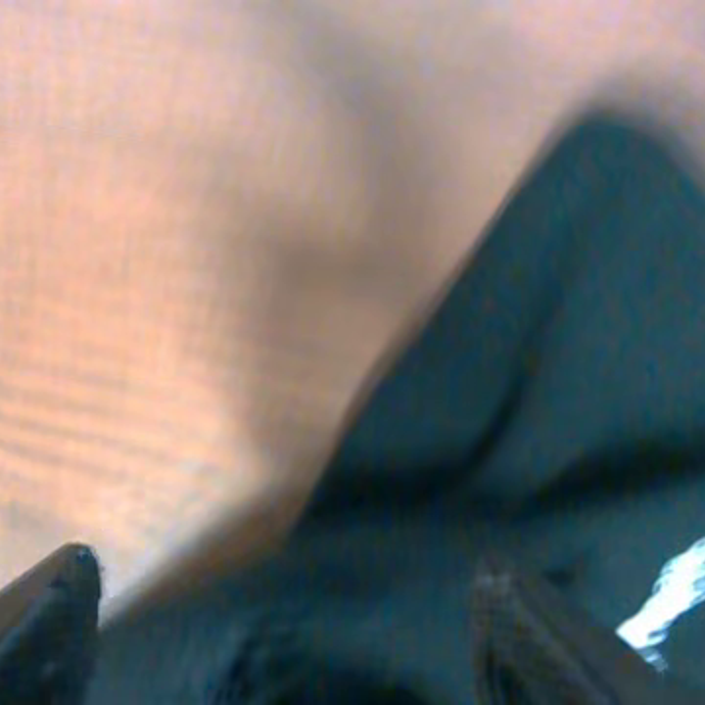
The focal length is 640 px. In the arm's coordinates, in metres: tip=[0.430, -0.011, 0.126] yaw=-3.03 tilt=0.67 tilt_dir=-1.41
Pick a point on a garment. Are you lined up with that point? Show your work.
Garment: at (629, 410)
Spot straight below the gripper: (285, 527)
Offset right in the picture ≈ 0.132 m
Offset up in the picture ≈ 0.045 m
Picture right, in the arm's axes = (cos(yaw), sin(yaw)) = (cos(-3.03), sin(-3.03)) = (-0.994, -0.111)
Picture up, in the arm's axes = (-sin(yaw), cos(yaw)) = (0.111, -0.994)
Move = offset right × picture right + offset up × picture up = 0.132 × (-0.994, -0.111) + 0.045 × (0.111, -0.994) = (-0.126, -0.059) m
New position = tip + move = (0.430, -0.011) + (-0.126, -0.059) = (0.304, -0.070) m
Distance to move = √((-0.126)² + (-0.059)²) = 0.139 m
Lined up (within 0.02 m)? 0.139 ≥ 0.02, so no
